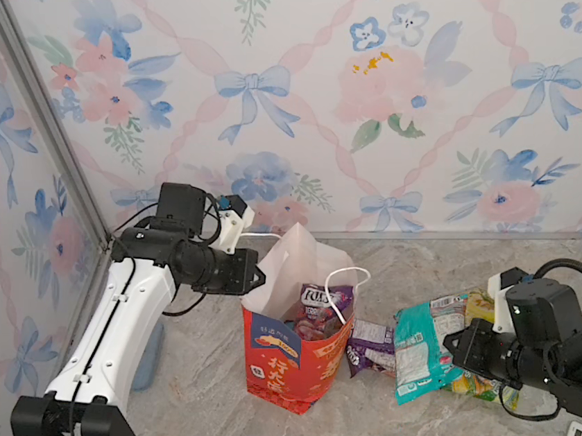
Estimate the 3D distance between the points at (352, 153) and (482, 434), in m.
0.616
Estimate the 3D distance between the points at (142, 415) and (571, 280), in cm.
94.4
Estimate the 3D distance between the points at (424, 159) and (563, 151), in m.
0.291
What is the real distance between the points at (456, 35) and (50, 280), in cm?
90.9
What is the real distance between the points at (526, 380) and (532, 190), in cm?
71.1
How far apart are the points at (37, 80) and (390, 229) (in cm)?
79.4
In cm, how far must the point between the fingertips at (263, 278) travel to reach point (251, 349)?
11.6
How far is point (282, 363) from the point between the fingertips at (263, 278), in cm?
14.2
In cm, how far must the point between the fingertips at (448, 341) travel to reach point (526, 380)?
16.8
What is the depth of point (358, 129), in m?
1.059
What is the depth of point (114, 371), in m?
0.486
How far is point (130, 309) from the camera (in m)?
0.531
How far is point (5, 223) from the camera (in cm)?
90.0
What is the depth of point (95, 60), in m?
0.935
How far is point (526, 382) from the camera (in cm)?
59.9
